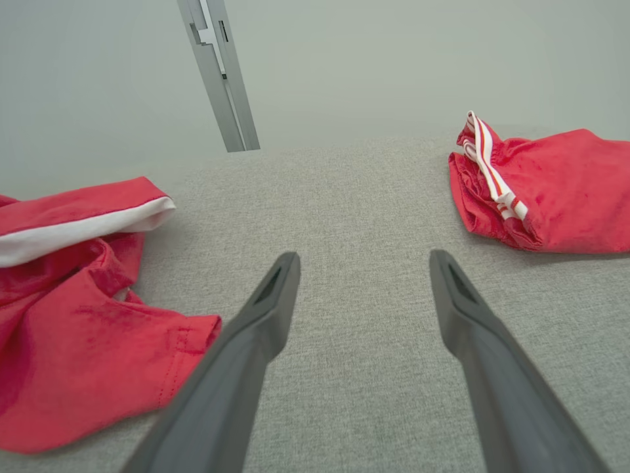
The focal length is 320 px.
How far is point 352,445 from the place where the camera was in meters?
0.151

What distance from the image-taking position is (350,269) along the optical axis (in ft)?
0.751

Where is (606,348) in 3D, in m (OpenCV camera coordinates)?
(0.162, 0.063, 0.161)

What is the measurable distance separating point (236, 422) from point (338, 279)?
162 millimetres

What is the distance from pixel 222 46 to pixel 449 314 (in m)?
0.707

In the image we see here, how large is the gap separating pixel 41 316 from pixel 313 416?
152 millimetres

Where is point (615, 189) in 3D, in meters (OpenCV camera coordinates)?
(0.229, -0.036, 0.219)

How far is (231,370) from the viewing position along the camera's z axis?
7.0 centimetres

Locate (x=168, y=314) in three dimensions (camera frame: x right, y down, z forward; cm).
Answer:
(-8.5, 4.6, 19.9)

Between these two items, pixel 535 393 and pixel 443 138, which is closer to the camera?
pixel 535 393

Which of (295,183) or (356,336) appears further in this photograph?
(295,183)

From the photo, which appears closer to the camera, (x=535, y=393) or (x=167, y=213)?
(x=535, y=393)

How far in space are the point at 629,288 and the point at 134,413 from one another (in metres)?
0.298

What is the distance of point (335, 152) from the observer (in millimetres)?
398

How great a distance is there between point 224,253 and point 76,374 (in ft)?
0.379

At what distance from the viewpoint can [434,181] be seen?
0.306m

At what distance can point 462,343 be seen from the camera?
0.076 m

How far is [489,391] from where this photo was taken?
0.205 ft

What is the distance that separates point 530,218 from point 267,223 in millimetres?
199

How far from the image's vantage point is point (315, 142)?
743mm

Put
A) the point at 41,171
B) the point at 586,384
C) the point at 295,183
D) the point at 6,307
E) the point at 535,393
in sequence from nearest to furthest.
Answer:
1. the point at 535,393
2. the point at 586,384
3. the point at 6,307
4. the point at 295,183
5. the point at 41,171

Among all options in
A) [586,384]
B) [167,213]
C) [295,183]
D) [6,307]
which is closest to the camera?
[586,384]

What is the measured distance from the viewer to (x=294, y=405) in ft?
0.550
